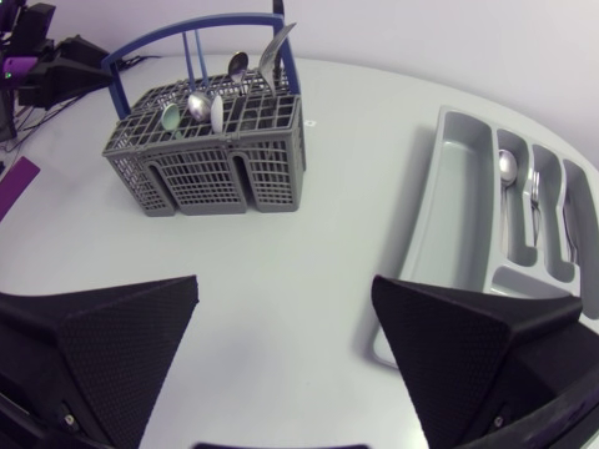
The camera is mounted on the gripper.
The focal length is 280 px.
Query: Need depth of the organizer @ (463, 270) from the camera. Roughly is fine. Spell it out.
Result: two hundred seventy millimetres
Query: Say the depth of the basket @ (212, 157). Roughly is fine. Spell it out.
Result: two hundred sixty-nine millimetres
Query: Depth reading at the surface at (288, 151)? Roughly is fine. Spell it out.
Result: two hundred sixty-two millimetres
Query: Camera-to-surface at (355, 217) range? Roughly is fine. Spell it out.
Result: three hundred twenty-six millimetres
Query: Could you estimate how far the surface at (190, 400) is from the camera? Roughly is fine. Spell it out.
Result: two hundred sixteen millimetres
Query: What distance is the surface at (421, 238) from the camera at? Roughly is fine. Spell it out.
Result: two hundred fifty-one millimetres
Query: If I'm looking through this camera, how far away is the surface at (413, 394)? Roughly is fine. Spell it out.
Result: seventy millimetres
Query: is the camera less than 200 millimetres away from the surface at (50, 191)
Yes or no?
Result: no
